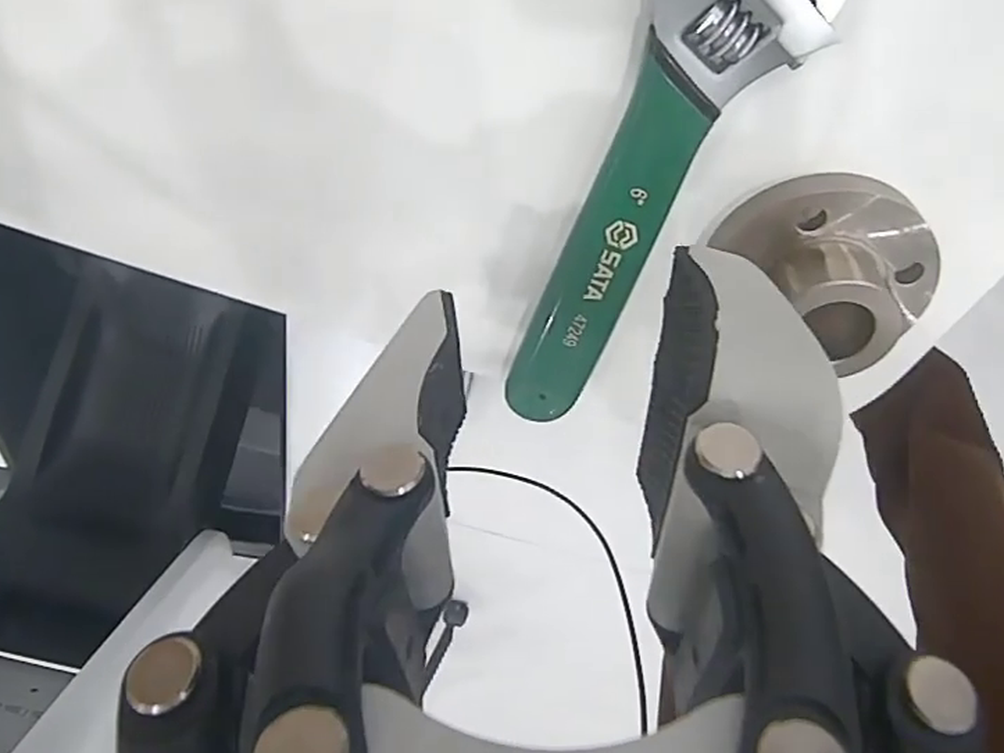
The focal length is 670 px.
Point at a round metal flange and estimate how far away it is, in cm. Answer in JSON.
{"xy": [843, 243], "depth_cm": 15.2}
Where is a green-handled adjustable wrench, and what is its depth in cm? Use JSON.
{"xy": [738, 10], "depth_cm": 12.2}
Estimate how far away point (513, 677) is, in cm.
160.2
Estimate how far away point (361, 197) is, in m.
0.163
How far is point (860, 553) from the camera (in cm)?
127.5
